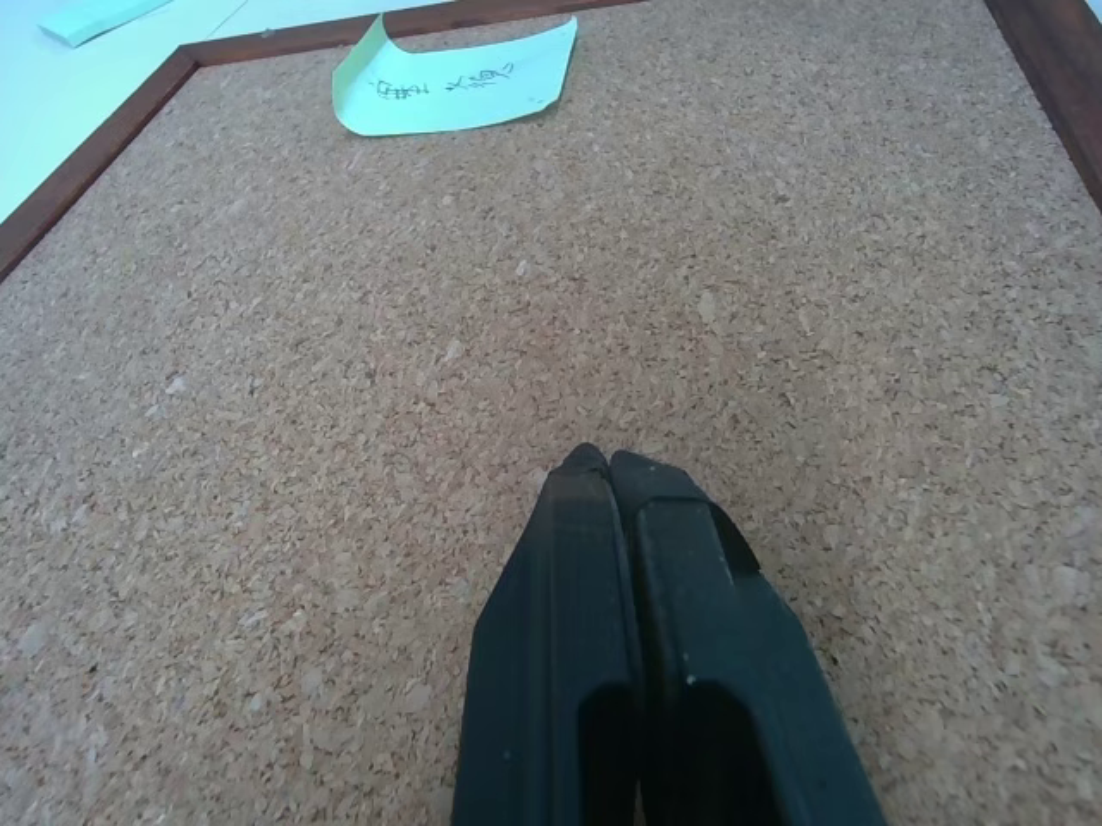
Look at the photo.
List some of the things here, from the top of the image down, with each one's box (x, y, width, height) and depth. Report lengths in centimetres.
- cork board: [0, 0, 1102, 824]; 13.2 cm
- green sticky note: [332, 15, 245, 121]; 20.4 cm

